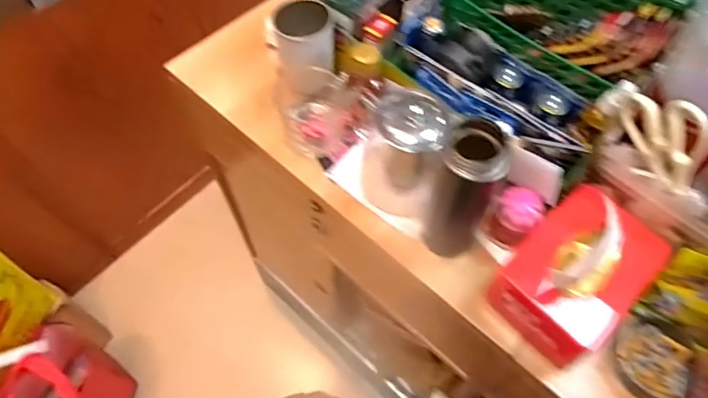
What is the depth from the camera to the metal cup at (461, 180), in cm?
51.4
